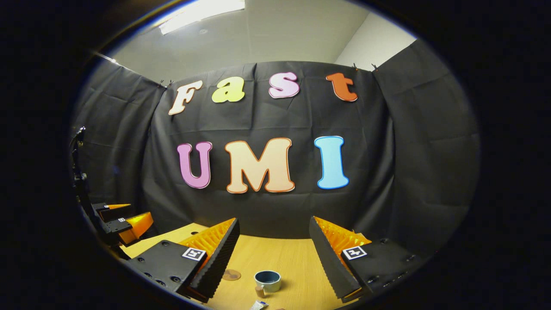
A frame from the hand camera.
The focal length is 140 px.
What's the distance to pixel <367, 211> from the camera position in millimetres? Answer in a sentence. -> Seen from the camera, pixel <367, 211> lies at a depth of 623 millimeters.
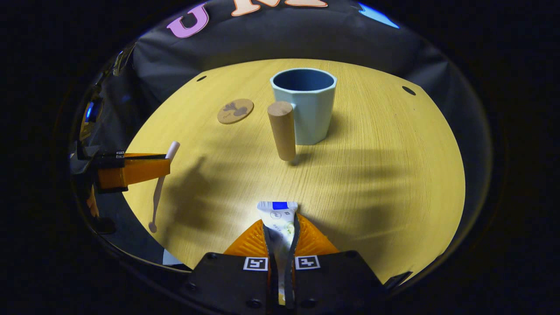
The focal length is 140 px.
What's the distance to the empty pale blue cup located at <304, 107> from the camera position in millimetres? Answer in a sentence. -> Seen from the camera, the empty pale blue cup located at <304, 107> lies at a depth of 133 millimeters.
